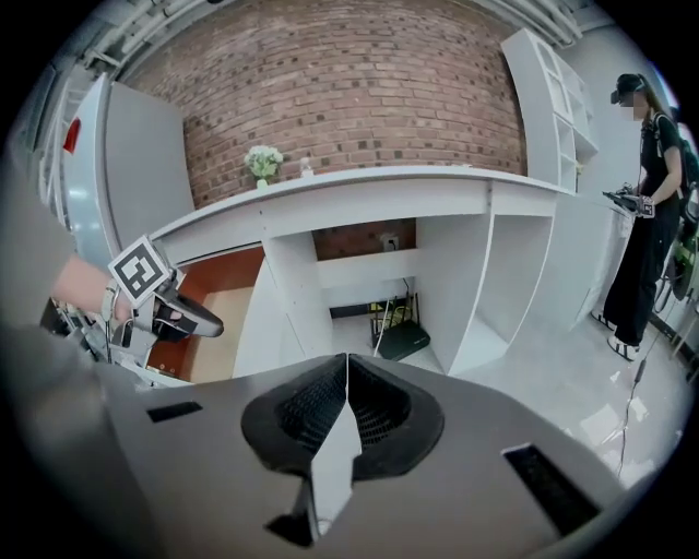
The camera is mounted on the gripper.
Q1. what depth is pixel (339, 238) at
Tell me briefly.
A1. Roughly 35.8 inches.

Q2. i need the depth for pixel (439, 329)
Tell me briefly.
A2. Maybe 25.3 inches.

Q3. Pixel (401, 175) is how far from the camera? Tell me briefly.
A3. 9.2 inches from the camera.

Q4. What's the camera's distance to pixel (460, 301)? Tell me briefly.
A4. Depth: 19.1 inches.

Q5. Pixel (488, 367) further away than pixel (353, 141)? Answer yes or no.
A5. no

